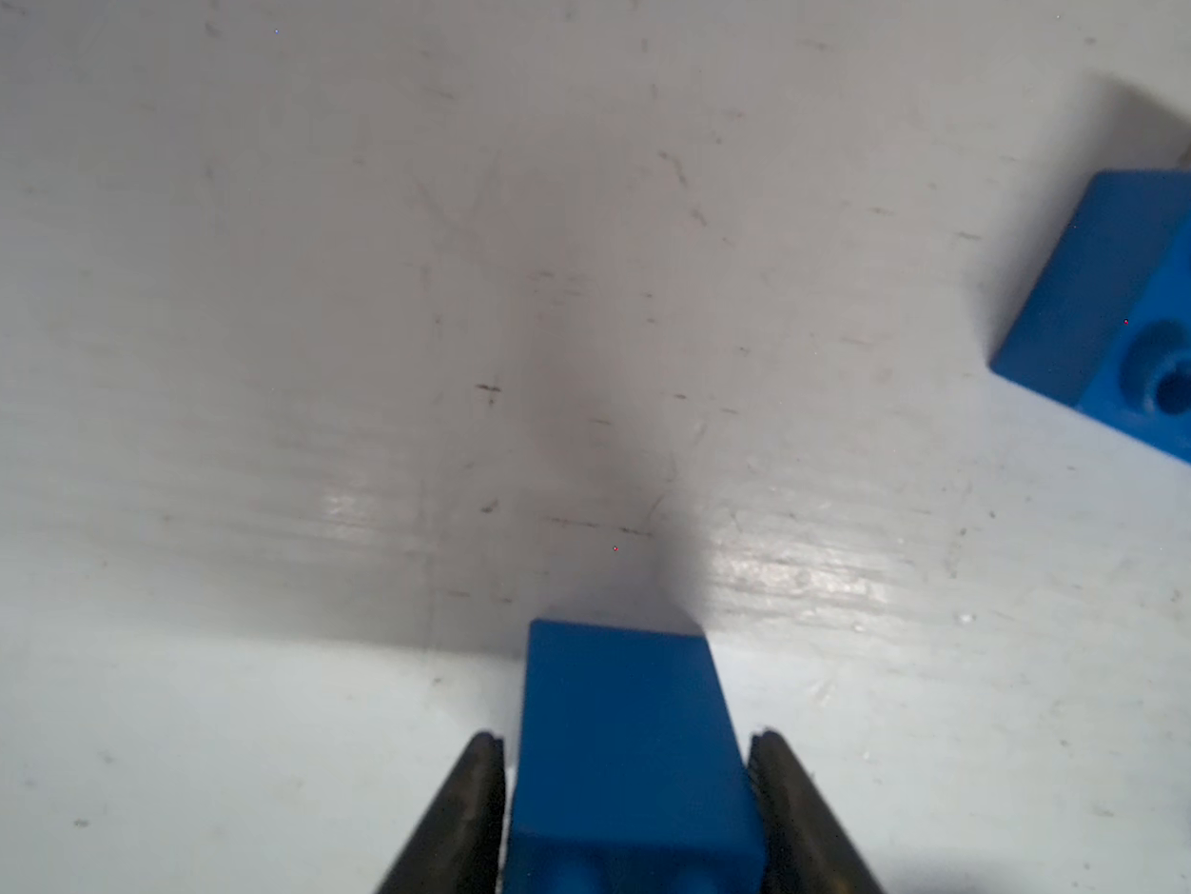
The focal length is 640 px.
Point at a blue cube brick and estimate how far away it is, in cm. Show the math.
Location: (635, 845)
Endpoints: (513, 800), (762, 826)
Span in pixels = sqrt((762 - 513)^2 + (826 - 800)^2) = 250 px
Real span: about 3.0 cm
Distance = focal length * real span / span in pixels = 640 * 3.0 / 250 = 7.7 cm
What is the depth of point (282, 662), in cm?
10.8
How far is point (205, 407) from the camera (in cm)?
9.5
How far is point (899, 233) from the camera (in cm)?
9.4
